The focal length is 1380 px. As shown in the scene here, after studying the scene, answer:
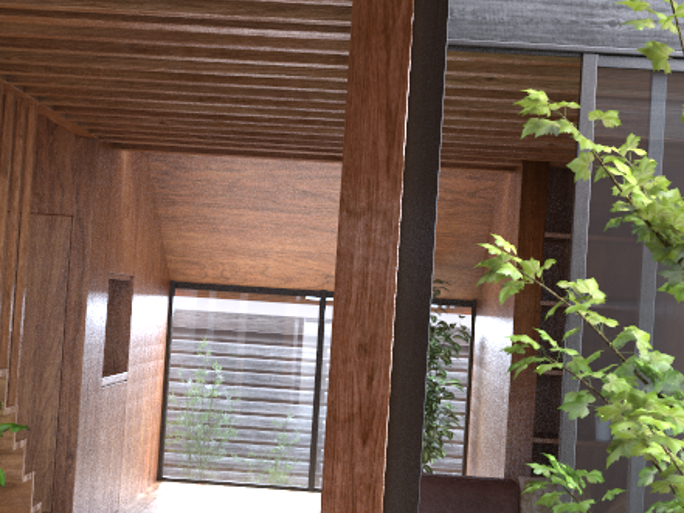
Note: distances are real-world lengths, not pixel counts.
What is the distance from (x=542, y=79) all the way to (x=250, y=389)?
5920 mm

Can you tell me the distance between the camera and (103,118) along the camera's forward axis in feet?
22.7

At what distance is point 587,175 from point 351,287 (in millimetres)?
1377

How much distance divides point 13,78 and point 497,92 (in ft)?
6.71

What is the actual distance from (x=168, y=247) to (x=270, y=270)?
801 mm

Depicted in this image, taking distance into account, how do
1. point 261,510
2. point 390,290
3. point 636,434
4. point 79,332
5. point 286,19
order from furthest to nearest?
point 261,510 > point 79,332 > point 286,19 > point 636,434 > point 390,290

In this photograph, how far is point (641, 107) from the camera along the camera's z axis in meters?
4.34

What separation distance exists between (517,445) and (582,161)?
4388mm

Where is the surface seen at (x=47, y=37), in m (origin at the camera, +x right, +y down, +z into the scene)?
(-1.02, -0.76, 4.73)

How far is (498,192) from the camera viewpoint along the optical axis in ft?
30.1

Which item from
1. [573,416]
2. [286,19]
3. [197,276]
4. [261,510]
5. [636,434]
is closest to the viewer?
[636,434]

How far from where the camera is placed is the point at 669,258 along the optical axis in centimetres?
329

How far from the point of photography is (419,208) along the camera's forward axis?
2286 millimetres

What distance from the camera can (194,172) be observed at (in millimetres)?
9490

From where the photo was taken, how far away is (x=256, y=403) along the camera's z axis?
10.7m

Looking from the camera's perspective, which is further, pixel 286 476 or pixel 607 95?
pixel 286 476

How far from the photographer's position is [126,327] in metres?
9.10

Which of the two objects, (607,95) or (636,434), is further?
(607,95)

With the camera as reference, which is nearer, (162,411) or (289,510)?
(289,510)

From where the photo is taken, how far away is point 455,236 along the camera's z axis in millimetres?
9927

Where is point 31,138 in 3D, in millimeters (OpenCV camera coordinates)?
(-1464, -556, 6454)

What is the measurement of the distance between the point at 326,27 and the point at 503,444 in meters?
3.96

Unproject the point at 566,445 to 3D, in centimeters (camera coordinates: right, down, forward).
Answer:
(70, 59, 429)
